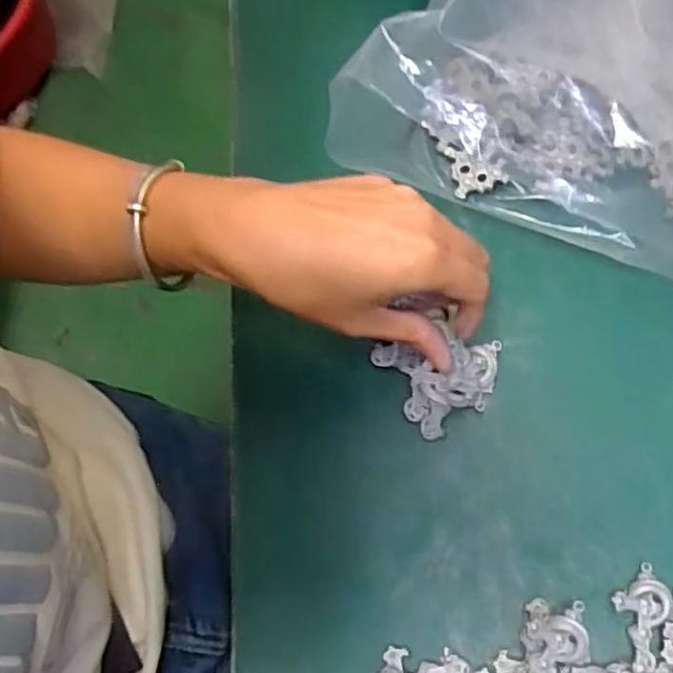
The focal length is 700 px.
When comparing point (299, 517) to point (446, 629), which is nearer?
point (446, 629)

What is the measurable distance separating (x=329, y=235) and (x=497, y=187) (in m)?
0.166

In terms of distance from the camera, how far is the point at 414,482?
358 millimetres

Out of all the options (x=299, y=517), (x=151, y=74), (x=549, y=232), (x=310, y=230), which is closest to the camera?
(x=310, y=230)

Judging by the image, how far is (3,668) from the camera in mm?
276

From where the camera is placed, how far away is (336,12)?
0.535 meters

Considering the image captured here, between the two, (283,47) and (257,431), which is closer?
(257,431)

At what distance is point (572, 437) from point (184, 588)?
0.847ft

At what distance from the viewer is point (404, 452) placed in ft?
1.196

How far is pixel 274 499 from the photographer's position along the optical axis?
364 mm

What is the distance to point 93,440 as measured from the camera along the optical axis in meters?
0.451

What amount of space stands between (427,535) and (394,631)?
0.048 meters

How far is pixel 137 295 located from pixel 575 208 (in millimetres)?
964

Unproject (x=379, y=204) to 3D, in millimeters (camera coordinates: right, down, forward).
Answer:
(20, -56, 301)

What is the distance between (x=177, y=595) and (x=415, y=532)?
184 millimetres

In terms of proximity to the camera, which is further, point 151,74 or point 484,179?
point 151,74

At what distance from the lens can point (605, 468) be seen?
35.1 cm

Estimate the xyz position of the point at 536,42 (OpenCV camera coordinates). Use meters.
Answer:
(0.112, -0.163, 0.384)

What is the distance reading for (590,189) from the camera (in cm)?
40.9

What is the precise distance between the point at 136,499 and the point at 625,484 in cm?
29.0

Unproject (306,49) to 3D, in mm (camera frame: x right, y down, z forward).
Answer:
(-20, -226, 573)

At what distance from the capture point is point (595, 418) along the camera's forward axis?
1.192ft

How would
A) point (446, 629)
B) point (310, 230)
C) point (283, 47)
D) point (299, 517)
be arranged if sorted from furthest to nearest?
1. point (283, 47)
2. point (299, 517)
3. point (446, 629)
4. point (310, 230)
